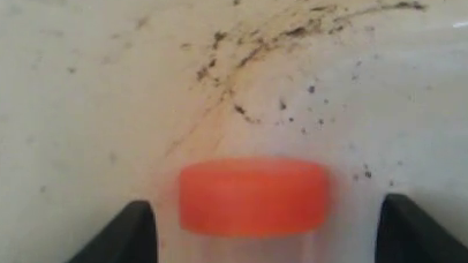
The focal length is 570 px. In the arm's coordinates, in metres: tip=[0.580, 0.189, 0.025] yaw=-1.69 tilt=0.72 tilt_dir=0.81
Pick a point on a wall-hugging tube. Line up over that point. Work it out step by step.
Wall-hugging tube: at (251, 212)
Spot straight below the gripper: (264, 237)
Error right in the picture ≈ 0.004 m
Error up in the picture ≈ 0.007 m
Picture right, in the arm's axes = (cos(yaw), sin(yaw)) = (cos(-1.69), sin(-1.69)) = (-0.119, -0.993)
Picture up, in the arm's axes = (-sin(yaw), cos(yaw)) = (0.993, -0.119)
Move = error right × picture right + error up × picture up = 0.004 × (-0.119, -0.993) + 0.007 × (0.993, -0.119) = (0.006, -0.005) m
Goal = tip + move = (0.580, 0.189) + (0.006, -0.005) = (0.586, 0.184) m
Distance to move = √(0.006² + (-0.005)²) = 0.008 m
Lined up before moving (within 0.02 m)? 0.008 < 0.02, so yes
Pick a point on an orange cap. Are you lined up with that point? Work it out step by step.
Orange cap: at (231, 197)
Spot straight below the gripper: (264, 237)
Error right in the picture ≈ 0.001 m
Error up in the picture ≈ 0.009 m
Picture right, in the arm's axes = (cos(yaw), sin(yaw)) = (cos(-1.69), sin(-1.69)) = (-0.119, -0.993)
Picture up, in the arm's axes = (-sin(yaw), cos(yaw)) = (0.993, -0.119)
Move = error right × picture right + error up × picture up = 0.001 × (-0.119, -0.993) + 0.009 × (0.993, -0.119) = (0.009, -0.002) m
Goal = tip + move = (0.580, 0.189) + (0.009, -0.002) = (0.589, 0.187) m
Distance to move = √(0.009² + (-0.002)²) = 0.009 m
Lined up (within 0.02 m)? 0.009 < 0.02, so yes
